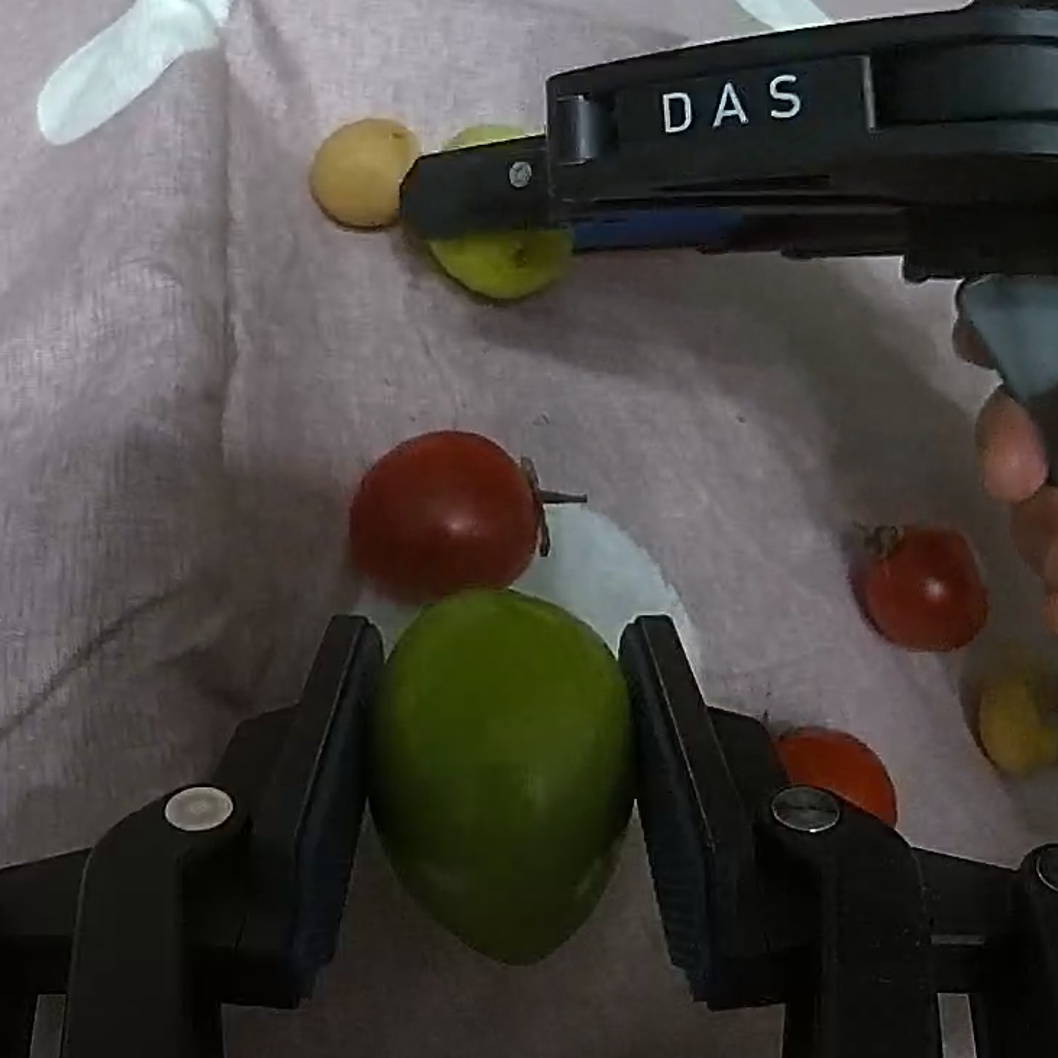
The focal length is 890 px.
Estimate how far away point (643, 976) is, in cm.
12.2
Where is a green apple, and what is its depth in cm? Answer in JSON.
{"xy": [507, 267], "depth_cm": 19.1}
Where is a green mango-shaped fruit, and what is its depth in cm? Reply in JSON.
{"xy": [498, 737], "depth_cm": 9.3}
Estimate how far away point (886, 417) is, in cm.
23.0
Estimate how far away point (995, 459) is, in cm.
12.7
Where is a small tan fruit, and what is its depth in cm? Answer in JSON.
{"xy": [362, 162], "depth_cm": 19.7}
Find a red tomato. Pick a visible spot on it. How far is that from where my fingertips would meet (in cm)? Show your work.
Where the fingertips would meet: at (502, 641), depth: about 13.1 cm
Red tomato: at (442, 515), depth: about 14.1 cm
Forward = object depth - fingertip depth = 14.1 - 13.1 = 1.0 cm
Right of the fingertips: about -1.0 cm
Down from the fingertips: about -1.8 cm
Straight-line distance = sqrt(forward^2 + right^2 + down^2) = sqrt(1.0^2 + (-1.0)^2 + (-1.8)^2) = 2.3 cm
